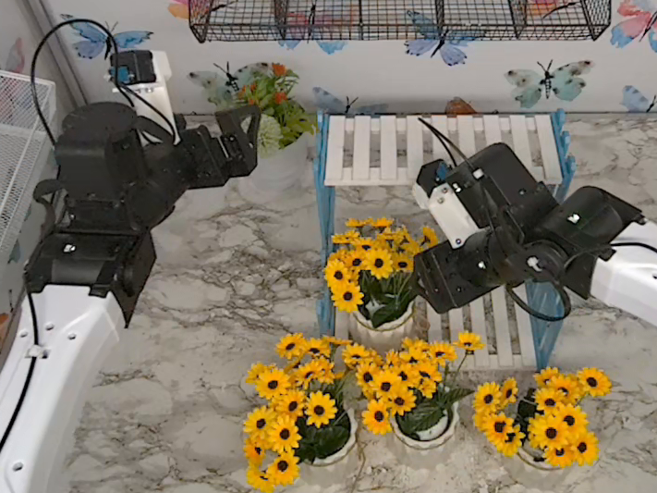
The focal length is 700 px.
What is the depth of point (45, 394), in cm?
46.2
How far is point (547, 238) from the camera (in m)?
0.57
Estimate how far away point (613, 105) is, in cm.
126.2
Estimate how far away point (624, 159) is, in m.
1.18
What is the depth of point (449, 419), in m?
0.83
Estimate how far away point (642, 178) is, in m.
1.15
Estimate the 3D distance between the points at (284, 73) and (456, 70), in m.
0.31
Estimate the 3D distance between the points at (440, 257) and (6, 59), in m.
0.75
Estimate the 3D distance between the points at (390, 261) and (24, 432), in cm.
45.1
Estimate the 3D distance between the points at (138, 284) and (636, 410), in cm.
66.3
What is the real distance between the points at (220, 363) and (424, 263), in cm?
38.4
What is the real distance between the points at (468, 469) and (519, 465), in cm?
7.9
